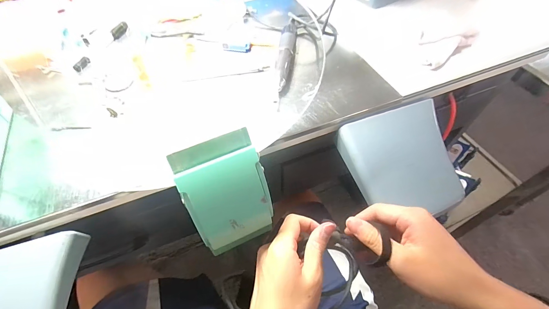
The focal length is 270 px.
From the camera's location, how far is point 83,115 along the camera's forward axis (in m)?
0.347

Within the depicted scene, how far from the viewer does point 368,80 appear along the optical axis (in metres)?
0.395

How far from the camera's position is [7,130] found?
314 mm

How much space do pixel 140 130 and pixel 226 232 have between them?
0.613ft

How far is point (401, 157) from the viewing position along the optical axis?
1.182ft

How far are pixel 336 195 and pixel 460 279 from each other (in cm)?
41.5

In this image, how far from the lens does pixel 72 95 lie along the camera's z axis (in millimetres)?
374

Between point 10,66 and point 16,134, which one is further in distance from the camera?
point 10,66

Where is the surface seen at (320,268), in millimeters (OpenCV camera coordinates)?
(46, 113, 265)

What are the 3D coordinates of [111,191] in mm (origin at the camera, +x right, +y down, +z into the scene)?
(-181, 42, 296)

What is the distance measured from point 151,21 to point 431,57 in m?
0.492

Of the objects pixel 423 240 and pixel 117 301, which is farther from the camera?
pixel 117 301

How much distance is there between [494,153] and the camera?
154.5cm

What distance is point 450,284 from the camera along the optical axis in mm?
225

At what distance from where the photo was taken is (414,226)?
25.0cm

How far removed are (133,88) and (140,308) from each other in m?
0.358

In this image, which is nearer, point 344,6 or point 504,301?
point 504,301

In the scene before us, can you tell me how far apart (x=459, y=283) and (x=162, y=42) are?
20.30 inches

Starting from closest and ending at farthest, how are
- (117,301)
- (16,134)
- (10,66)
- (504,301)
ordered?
(504,301) → (16,134) → (10,66) → (117,301)

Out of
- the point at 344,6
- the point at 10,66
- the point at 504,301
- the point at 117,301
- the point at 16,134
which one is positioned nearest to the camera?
the point at 504,301

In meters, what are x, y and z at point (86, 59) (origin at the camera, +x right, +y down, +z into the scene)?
(-0.294, -0.149, 0.414)

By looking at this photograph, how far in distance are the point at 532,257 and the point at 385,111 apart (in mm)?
1239

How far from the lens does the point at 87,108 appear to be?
1.160ft
